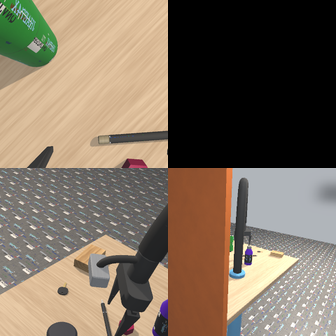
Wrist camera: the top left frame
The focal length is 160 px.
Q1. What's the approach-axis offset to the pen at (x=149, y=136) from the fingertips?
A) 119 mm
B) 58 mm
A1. B) 58 mm

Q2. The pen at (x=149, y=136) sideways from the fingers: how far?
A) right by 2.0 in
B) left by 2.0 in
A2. A) right by 2.0 in

